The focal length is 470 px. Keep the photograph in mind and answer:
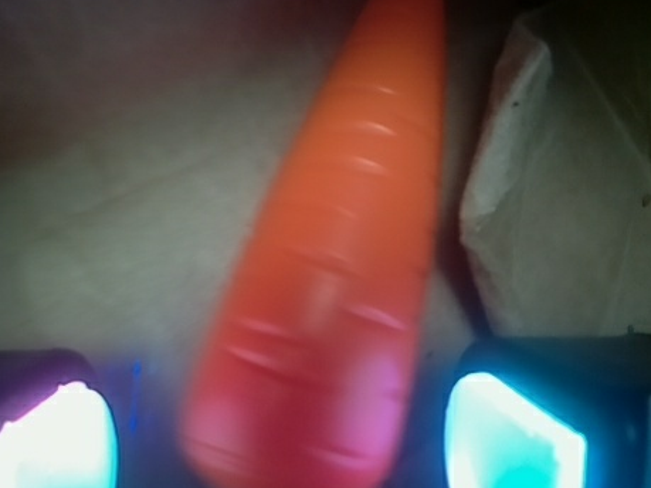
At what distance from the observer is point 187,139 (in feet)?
0.257

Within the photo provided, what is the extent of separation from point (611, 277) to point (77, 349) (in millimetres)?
96

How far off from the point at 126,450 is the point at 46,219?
4.0 cm

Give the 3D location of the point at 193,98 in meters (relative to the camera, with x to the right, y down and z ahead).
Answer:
(-0.023, -0.025, 0.079)

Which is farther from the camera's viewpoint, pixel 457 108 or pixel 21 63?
pixel 457 108

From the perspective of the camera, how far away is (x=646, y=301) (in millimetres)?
93

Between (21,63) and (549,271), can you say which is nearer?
(21,63)

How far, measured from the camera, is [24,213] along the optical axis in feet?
0.231

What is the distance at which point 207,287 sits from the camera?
0.077m

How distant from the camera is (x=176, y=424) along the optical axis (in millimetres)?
73

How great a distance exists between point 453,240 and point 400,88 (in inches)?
1.13

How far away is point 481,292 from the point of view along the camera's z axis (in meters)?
0.083

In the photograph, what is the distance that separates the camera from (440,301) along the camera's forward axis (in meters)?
0.084

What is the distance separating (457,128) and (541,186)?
1.9cm

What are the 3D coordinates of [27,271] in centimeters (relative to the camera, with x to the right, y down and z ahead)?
(-4.8, 0.5, 7.0)

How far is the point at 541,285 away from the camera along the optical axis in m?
0.088

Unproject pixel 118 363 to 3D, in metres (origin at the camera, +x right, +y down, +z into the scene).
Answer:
(-0.033, 0.019, 0.072)

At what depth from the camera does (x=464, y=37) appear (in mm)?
88

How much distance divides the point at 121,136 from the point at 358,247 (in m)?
0.044

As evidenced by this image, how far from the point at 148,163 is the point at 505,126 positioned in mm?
56

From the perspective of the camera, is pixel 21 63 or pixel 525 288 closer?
pixel 21 63
